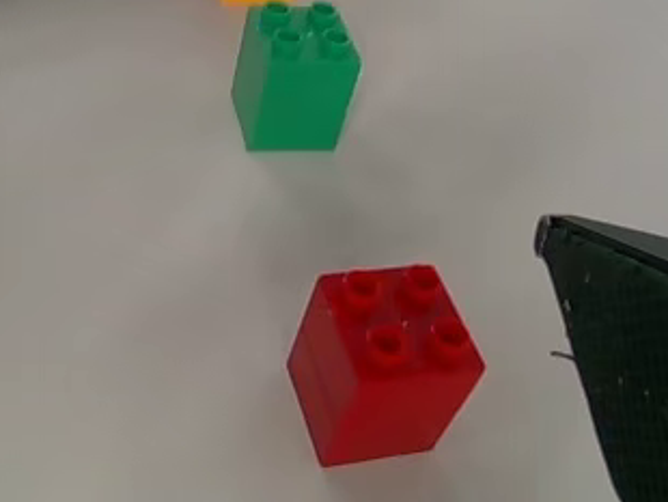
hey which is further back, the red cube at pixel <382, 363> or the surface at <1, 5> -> surface at <1, 5>
